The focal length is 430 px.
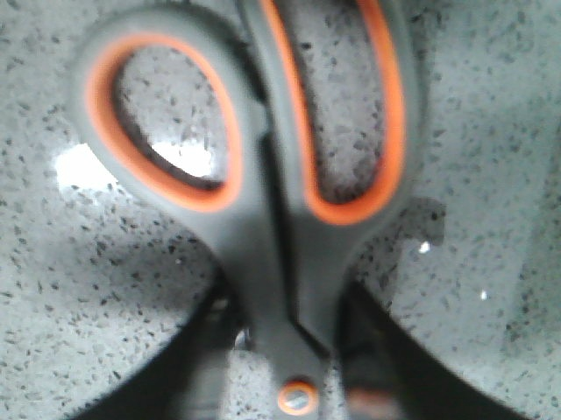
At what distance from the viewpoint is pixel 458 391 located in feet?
0.230

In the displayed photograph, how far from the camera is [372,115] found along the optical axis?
0.107 meters

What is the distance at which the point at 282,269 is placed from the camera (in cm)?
10.9

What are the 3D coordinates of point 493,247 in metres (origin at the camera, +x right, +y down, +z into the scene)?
(0.060, 0.013, 0.124)

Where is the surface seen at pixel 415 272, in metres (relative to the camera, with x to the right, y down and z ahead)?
(0.038, 0.021, 0.124)

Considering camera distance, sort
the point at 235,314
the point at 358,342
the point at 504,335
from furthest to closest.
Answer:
1. the point at 504,335
2. the point at 235,314
3. the point at 358,342

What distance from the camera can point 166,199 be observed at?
10.2 cm

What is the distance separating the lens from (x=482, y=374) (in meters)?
0.135

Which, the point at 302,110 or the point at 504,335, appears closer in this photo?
the point at 302,110

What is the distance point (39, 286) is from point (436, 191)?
0.110 metres

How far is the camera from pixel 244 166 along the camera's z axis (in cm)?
9.9

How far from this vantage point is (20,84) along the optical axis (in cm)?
10.2

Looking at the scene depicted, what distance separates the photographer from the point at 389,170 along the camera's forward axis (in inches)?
4.03

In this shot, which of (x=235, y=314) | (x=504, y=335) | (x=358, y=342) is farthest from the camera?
(x=504, y=335)

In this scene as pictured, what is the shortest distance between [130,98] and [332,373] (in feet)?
0.314

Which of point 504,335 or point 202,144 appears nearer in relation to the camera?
point 202,144

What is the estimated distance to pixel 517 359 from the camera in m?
0.135

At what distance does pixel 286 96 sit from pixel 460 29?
0.047 metres

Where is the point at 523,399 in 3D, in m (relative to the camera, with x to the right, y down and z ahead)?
(0.077, 0.064, 0.140)

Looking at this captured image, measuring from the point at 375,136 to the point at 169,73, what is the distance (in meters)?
0.052

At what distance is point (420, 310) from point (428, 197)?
3.5 centimetres

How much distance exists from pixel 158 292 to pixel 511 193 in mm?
101

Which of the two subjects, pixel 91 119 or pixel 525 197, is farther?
pixel 525 197
